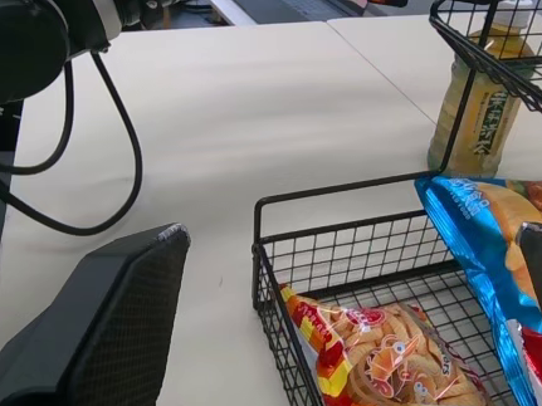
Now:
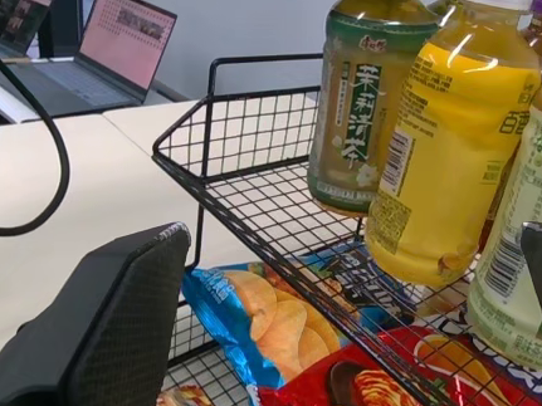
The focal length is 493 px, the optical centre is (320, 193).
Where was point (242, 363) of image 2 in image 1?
[488, 294]
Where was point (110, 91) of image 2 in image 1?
[327, 9]
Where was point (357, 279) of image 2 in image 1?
out of view
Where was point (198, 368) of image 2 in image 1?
[420, 290]
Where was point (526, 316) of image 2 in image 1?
out of view
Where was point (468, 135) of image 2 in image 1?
out of view
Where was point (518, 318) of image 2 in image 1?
out of view
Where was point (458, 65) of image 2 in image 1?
out of view
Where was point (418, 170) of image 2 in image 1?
out of view
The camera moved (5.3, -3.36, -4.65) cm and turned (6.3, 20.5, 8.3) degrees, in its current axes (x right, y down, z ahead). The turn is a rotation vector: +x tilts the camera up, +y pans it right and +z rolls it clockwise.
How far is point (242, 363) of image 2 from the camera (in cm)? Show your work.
Same point in image 1: (488, 294)
Lens distortion: small
With the camera's turn undone = (488, 294) rotated by (-6.3, -20.5, -8.3) degrees = (324, 332)
Shift in x = 324 - 242 = 82 px
Pixels from centre = 324 - 320 = 4 px
Depth = (focal length * move right - pixels from centre * move ahead) / shift = (493 * 5.3 - 4 * (-4.65)) / 82 = (2612.9 - (-18.6)) / 82 = 2631.5 / 82 = 32.1 cm
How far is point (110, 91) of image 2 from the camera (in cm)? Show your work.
Same point in image 1: (327, 9)
Lens distortion: small
With the camera's turn undone = (327, 9) rotated by (-6.3, -20.5, -8.3) degrees = (123, 72)
Shift in y = 72 - 91 = -19 px
Pixels from centre = 72 - 193 = -121 px
Depth = (focal length * move down - pixels from centre * move ahead) / shift = (493 * (-3.36) - (-121) * (-4.65)) / (-19) = (-1656.48 - 562.65) / (-19) = -2219.13 / (-19) = 116.8 cm
